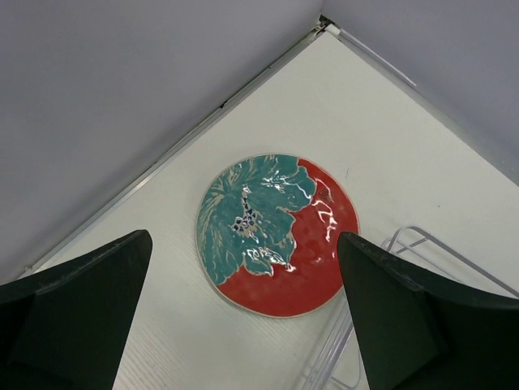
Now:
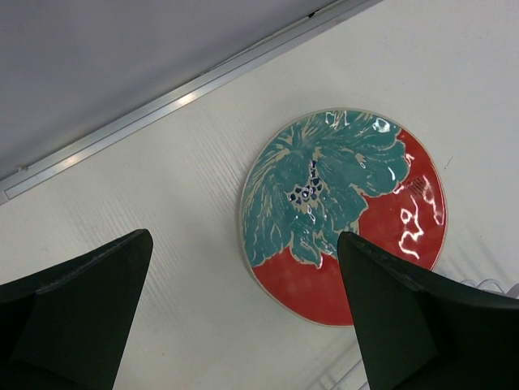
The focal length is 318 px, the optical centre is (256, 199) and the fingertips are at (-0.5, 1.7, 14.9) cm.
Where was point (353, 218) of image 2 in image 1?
[286, 230]
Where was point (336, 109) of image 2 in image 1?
[248, 157]
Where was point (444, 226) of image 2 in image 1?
[355, 217]
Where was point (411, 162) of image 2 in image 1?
[315, 179]
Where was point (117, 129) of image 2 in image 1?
[97, 217]
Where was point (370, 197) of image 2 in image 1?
[294, 211]
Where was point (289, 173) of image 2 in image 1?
[228, 211]
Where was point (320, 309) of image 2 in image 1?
[280, 306]
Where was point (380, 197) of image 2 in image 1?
[302, 209]
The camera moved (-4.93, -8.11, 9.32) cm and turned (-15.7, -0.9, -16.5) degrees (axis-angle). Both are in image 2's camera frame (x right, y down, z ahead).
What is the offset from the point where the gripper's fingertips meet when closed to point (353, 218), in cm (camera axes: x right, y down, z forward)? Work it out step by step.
Same point in image 1: (286, 230)
Lens distortion: small
With the camera's turn undone = (286, 230) rotated by (15.7, 0.9, 16.5) degrees = (294, 151)
Parallax in y = 151 - 218 = -67 px
Pixels from centre = 151 - 199 = -48 px
Depth = (focal length * move down - pixels from centre * move ahead) / parallax = (318 * (-8.11) - (-48) * 9.32) / (-67) = (-2578.98 - (-447.36)) / (-67) = -2131.62 / (-67) = 31.8 cm
Right of the camera = (x - centre x) * depth / focal length = (353 - 256) * 31.8 / 318 = 9.7 cm
Down from the camera = (y - centre y) * depth / focal length = (218 - 199) * 31.8 / 318 = 1.9 cm
Offset = (right, down, depth) - fingertips = (9.7, 1.9, 31.8) - (-0.5, 1.7, 14.9) = (10.2, 0.2, 16.9) cm
Between the fingers? no
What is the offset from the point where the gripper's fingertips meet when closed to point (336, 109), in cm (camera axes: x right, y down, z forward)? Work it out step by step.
Same point in image 1: (248, 157)
Lens distortion: small
With the camera's turn undone = (248, 157) rotated by (15.7, 0.9, 16.5) degrees = (279, 64)
Parallax in x = 279 - 336 = -57 px
Pixels from centre = 279 - 256 = 23 px
Depth = (focal length * move right - pixels from centre * move ahead) / parallax = (318 * (-4.93) - 23 * 9.32) / (-57) = (-1567.74 - 214.36) / (-57) = -1782.1 / (-57) = 31.3 cm
Right of the camera: about 8.0 cm
Down from the camera: about -8.9 cm
Offset = (right, down, depth) - fingertips = (8.0, -8.9, 31.3) - (-0.5, 1.7, 14.9) = (8.5, -10.6, 16.4) cm
Between the fingers? no
